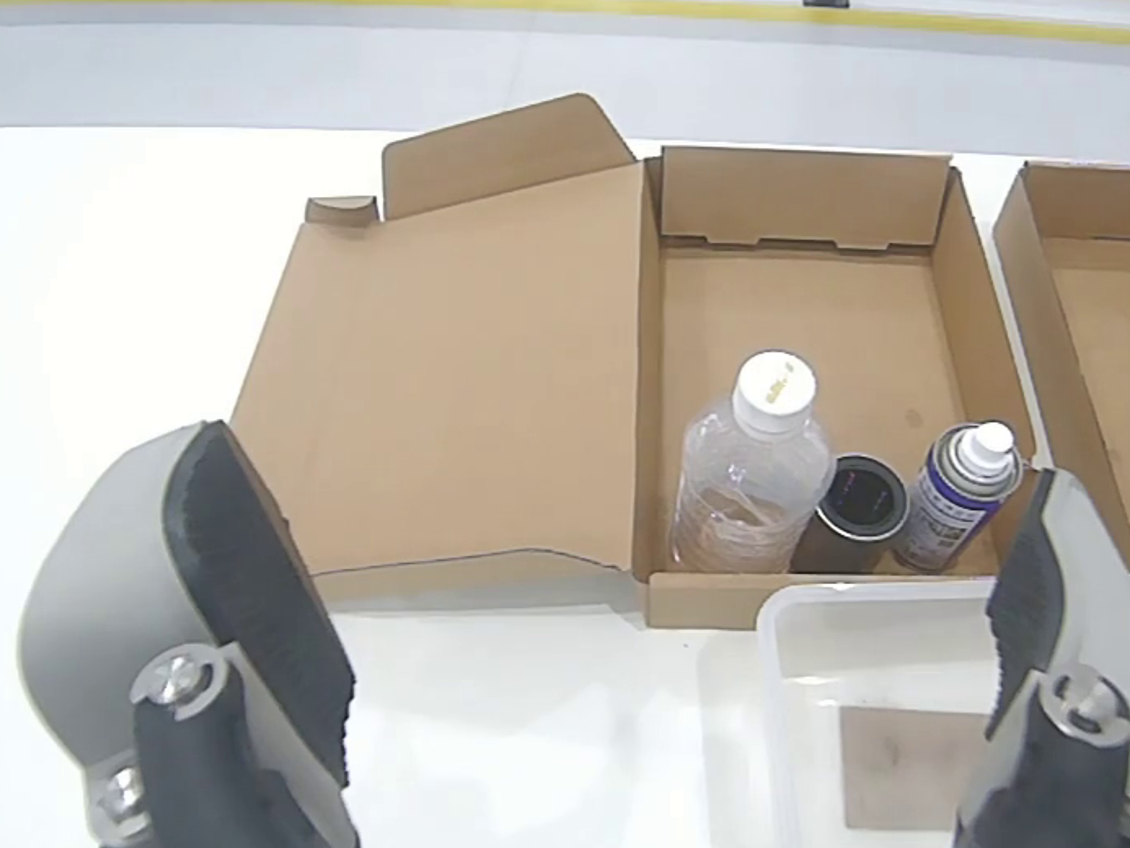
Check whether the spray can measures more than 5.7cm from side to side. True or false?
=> False.
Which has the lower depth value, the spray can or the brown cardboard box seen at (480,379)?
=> The spray can.
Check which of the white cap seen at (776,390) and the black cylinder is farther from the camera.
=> The black cylinder.
